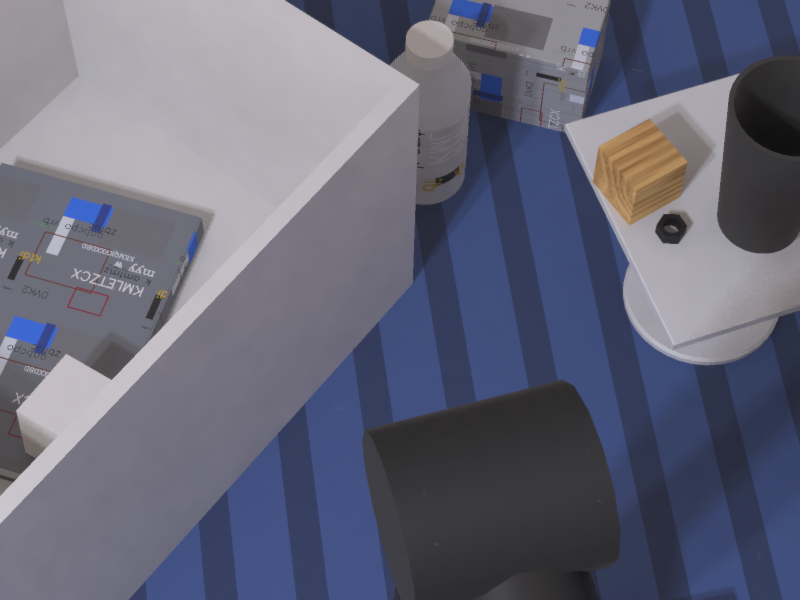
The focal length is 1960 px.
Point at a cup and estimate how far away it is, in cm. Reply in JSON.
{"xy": [755, 170], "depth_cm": 110.0}
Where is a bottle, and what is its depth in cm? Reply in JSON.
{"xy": [437, 109], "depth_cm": 125.1}
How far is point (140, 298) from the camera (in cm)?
127.6
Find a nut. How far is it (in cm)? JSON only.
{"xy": [674, 222], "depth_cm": 118.6}
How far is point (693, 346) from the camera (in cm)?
127.8
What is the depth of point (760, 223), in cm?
114.6
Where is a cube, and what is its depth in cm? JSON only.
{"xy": [639, 171], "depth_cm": 116.3}
